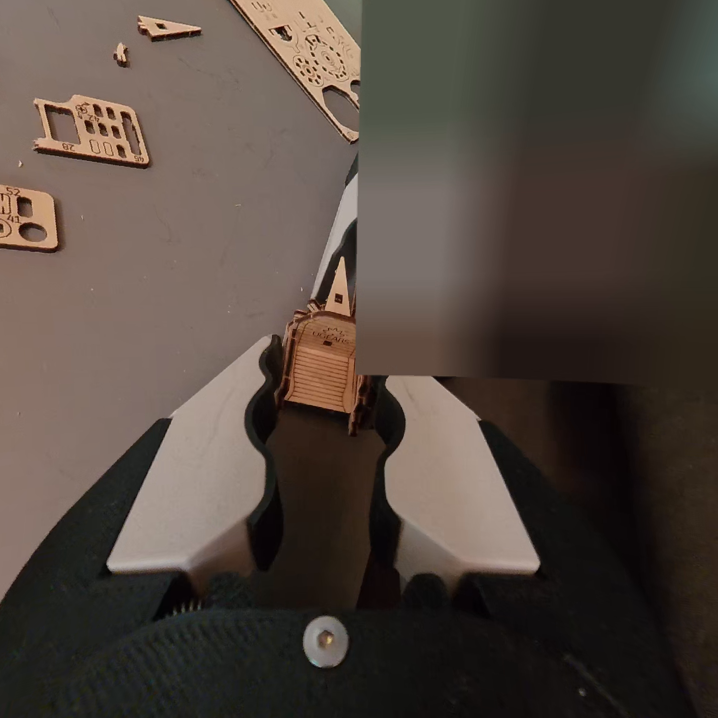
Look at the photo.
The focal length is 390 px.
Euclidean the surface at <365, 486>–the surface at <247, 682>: 4.9 inches
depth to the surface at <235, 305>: 6.3 inches
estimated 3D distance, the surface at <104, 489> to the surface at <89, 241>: 4.1 inches
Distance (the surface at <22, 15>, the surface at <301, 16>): 6.8 inches
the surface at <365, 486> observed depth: 6.5 inches
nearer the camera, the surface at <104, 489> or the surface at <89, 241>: The surface at <104, 489>
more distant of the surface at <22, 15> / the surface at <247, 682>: The surface at <22, 15>
